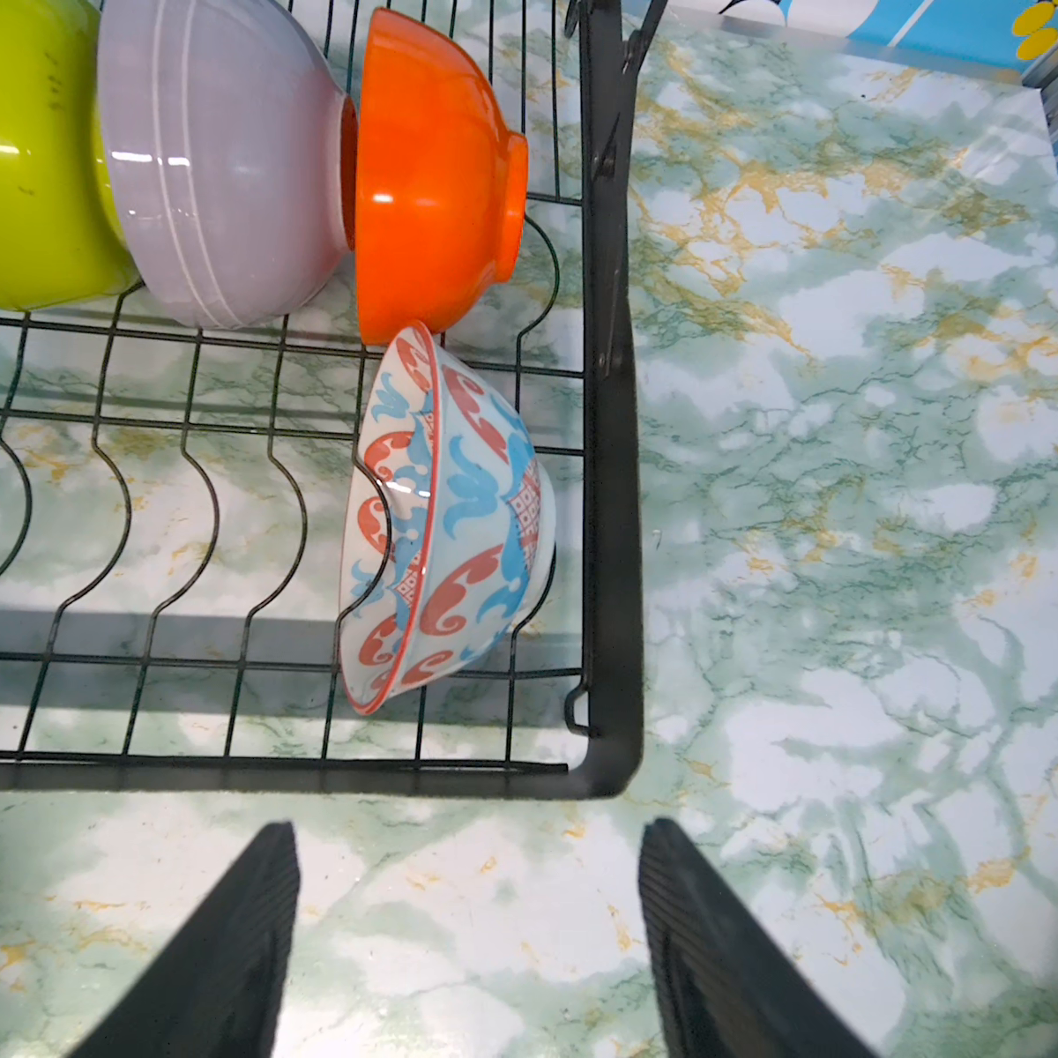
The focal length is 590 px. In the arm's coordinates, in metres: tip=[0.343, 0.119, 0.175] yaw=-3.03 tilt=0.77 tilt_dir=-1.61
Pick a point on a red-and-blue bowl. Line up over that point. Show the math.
Red-and-blue bowl: pixel (441, 522)
Where the gripper would land: (406, 779)
Gap right in the image ≈ 0.001 m
Gap up in the image ≈ 0.064 m
Image right, in the arm's axes = (cos(yaw), sin(yaw)) = (cos(-3.03), sin(-3.03)) = (-0.994, -0.111)
Image up, in the arm's axes = (-sin(yaw), cos(yaw)) = (0.111, -0.994)
Move = gap right × image right + gap up × image up = 0.001 × (-0.994, -0.111) + 0.064 × (0.111, -0.994) = (0.006, -0.064) m
Target = tip + move = (0.343, 0.119) + (0.006, -0.064) = (0.349, 0.055) m
Length of the move = √(0.006² + (-0.064)²) = 0.064 m
Lined up before the move (within 0.02 m)? 0.064 ≥ 0.02, so no
